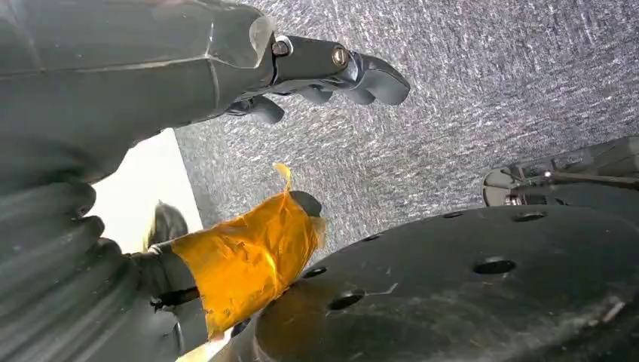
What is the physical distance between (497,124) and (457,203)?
0.536 feet

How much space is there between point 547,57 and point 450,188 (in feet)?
0.862

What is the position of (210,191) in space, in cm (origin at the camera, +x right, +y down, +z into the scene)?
(-39.4, 2.9, 111.5)

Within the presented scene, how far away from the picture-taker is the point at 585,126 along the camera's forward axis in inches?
18.94

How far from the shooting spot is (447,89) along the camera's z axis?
595 millimetres

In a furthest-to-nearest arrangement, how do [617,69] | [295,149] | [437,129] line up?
[295,149] → [437,129] → [617,69]

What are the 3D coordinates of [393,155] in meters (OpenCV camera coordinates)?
(0.147, -0.057, 0.688)

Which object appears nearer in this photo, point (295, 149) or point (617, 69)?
point (617, 69)

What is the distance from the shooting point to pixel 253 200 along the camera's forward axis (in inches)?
38.83

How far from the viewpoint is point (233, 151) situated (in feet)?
3.290

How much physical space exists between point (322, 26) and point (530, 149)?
1.649 feet

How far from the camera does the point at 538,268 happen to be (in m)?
0.063

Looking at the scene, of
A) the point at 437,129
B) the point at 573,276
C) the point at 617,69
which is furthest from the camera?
the point at 437,129

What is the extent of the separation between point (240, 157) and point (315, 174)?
0.963ft

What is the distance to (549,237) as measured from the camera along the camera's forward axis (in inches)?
2.92

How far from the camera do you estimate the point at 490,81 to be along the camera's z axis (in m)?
0.548

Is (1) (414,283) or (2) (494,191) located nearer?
(1) (414,283)

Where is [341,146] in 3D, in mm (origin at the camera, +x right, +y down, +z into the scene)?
(41, -85, 763)

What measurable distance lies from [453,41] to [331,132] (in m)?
0.320

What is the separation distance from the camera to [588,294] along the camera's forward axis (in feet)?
0.177

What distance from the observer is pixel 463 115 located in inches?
23.13

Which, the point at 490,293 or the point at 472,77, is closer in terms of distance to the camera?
the point at 490,293

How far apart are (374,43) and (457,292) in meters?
0.681
